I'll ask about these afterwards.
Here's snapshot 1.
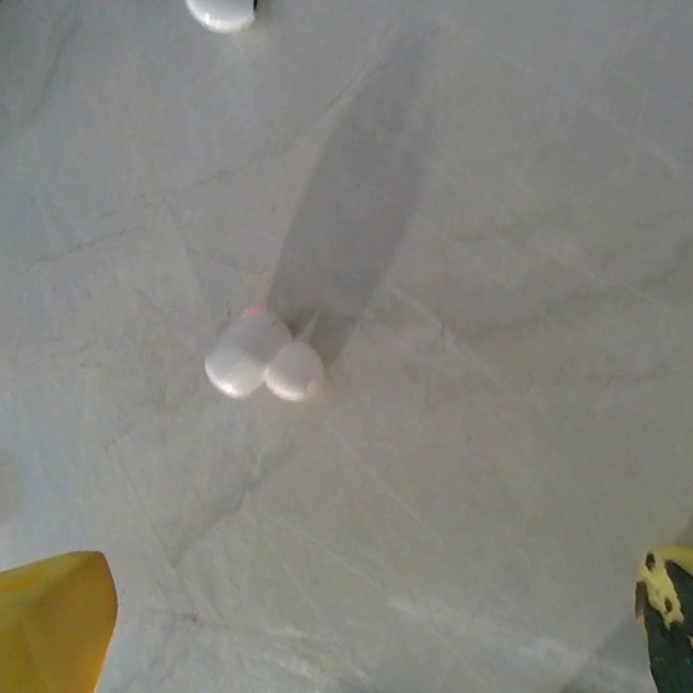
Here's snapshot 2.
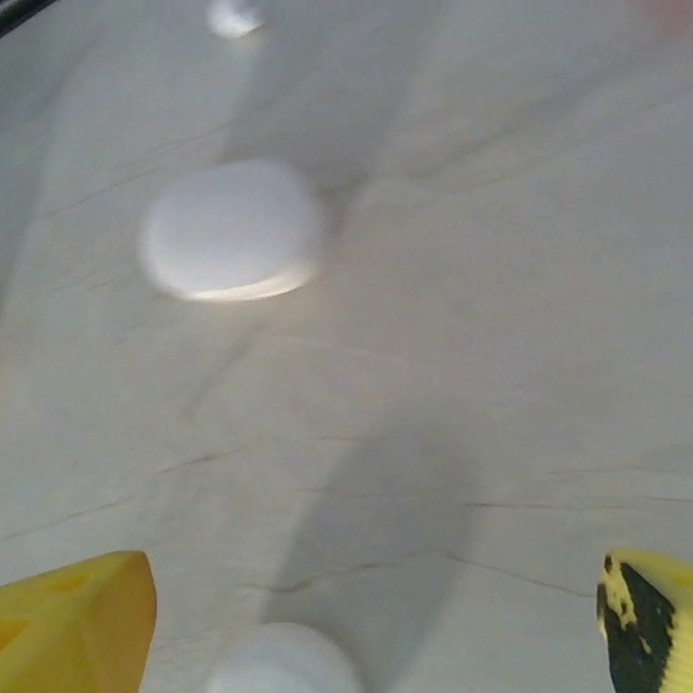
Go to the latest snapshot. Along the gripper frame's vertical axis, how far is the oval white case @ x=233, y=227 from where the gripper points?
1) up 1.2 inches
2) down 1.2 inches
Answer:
1
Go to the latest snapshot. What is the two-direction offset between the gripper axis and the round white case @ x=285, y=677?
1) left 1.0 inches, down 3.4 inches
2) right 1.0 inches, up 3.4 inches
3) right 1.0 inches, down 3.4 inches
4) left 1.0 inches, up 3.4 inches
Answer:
1
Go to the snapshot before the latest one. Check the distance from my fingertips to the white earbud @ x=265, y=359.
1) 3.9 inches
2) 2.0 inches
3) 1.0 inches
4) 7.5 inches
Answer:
2
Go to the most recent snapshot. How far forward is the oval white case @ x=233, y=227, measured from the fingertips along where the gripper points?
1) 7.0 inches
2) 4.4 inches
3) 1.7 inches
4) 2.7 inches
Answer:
2
